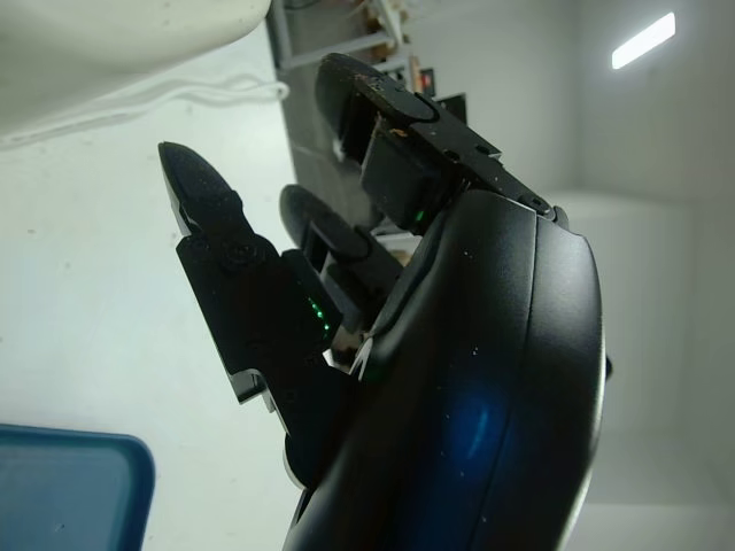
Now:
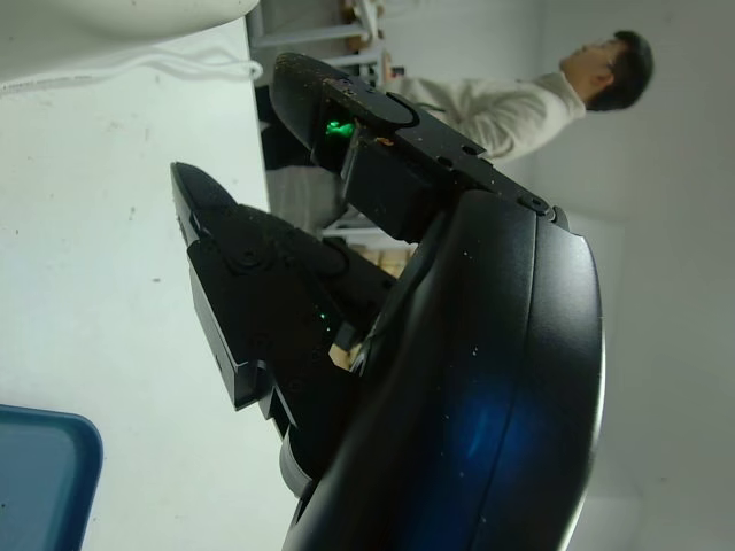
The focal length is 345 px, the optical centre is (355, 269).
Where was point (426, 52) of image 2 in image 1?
[454, 50]
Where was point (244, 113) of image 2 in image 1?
[273, 133]
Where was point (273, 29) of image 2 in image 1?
[301, 49]
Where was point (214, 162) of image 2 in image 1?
[247, 183]
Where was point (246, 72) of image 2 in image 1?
[273, 94]
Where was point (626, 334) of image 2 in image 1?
[701, 328]
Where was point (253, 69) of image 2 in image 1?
[280, 90]
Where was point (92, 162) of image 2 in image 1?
[133, 194]
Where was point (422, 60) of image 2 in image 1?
[450, 59]
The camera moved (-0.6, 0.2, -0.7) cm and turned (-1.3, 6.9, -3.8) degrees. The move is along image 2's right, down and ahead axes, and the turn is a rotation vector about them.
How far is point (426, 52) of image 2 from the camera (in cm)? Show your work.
Match in image 1: (454, 50)
Lens distortion: small
With the camera's turn undone = (454, 50) rotated by (1.3, -6.9, 3.8) degrees = (426, 51)
Parallax in y = 51 - 52 = -1 px, too small to triangulate
Estimated depth ~ 286.4 cm
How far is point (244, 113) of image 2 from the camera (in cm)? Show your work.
Match in image 1: (273, 133)
Lens distortion: small
With the camera's turn undone = (273, 133) rotated by (1.3, -6.9, 3.8) degrees = (237, 112)
Parallax in x = 237 - 244 = -7 px, too small to triangulate
Estimated depth ~ 42.1 cm
